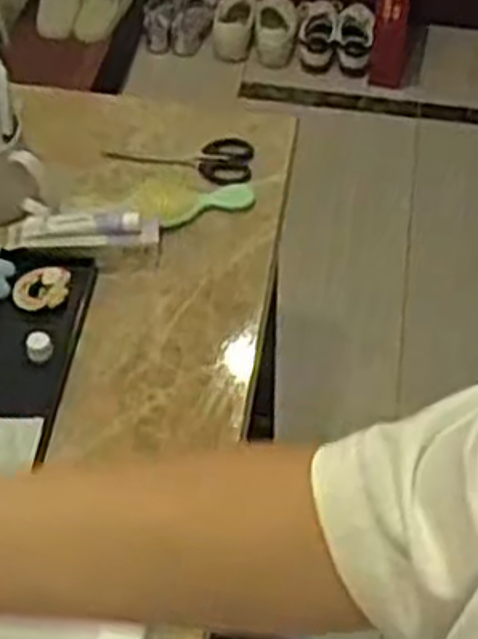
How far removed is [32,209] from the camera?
95.0 cm

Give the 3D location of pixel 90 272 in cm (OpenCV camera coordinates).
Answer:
(-13.5, -4.3, 91.8)

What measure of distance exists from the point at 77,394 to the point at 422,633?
20.44 inches

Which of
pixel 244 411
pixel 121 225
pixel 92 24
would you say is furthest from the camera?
pixel 92 24

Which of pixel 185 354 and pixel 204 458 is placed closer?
pixel 204 458

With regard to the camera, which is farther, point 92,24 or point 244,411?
point 92,24

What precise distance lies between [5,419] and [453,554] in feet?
1.814

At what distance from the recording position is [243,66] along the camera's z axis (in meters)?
2.069

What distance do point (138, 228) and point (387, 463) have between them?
600 millimetres

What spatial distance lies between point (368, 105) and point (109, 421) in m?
1.358

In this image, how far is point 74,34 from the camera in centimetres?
205.3

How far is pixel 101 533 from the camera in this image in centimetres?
35.1

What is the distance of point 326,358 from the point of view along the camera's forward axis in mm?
1855

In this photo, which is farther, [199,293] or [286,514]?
[199,293]

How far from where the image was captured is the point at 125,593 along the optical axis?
35.6 centimetres

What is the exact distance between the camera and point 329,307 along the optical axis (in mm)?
1812

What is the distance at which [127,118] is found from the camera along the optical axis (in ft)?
3.469

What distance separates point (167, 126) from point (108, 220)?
6.55 inches

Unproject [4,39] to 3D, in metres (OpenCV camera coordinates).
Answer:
(-0.481, -0.576, 2.083)

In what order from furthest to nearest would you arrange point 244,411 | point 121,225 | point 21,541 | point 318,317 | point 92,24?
point 92,24 > point 318,317 > point 121,225 > point 244,411 > point 21,541

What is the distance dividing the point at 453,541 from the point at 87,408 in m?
0.549

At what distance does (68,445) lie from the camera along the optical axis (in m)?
0.813

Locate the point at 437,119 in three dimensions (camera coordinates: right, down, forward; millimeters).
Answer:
(397, -400, 1964)
